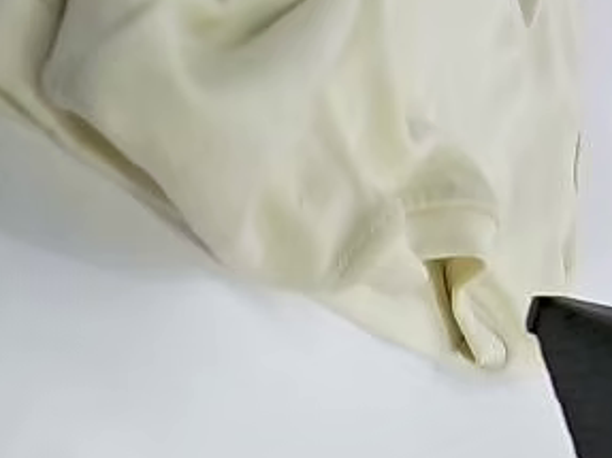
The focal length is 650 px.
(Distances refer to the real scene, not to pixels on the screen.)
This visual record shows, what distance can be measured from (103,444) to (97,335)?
2.2 cm

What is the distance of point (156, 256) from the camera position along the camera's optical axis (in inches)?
5.26

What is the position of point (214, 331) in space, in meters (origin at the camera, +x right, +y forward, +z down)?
(-0.022, 0.150, 0.024)

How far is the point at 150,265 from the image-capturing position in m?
0.133

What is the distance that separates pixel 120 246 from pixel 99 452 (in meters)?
0.041

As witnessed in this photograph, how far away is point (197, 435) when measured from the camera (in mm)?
144

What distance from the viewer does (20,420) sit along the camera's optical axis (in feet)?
0.349

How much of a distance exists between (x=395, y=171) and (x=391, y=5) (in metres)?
0.045

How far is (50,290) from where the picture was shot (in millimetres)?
113

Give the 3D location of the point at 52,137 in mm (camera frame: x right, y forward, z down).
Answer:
(-46, 113, -17)

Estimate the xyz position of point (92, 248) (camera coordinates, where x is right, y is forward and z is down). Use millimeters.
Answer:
(-41, 121, 4)

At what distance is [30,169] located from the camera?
0.111 meters

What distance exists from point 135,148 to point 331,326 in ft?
0.329

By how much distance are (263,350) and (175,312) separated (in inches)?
1.38

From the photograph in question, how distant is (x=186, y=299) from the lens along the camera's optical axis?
0.142 m

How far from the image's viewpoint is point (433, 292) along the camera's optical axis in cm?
23.9

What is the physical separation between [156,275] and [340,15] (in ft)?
0.253

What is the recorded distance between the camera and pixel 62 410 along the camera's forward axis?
11.4 centimetres
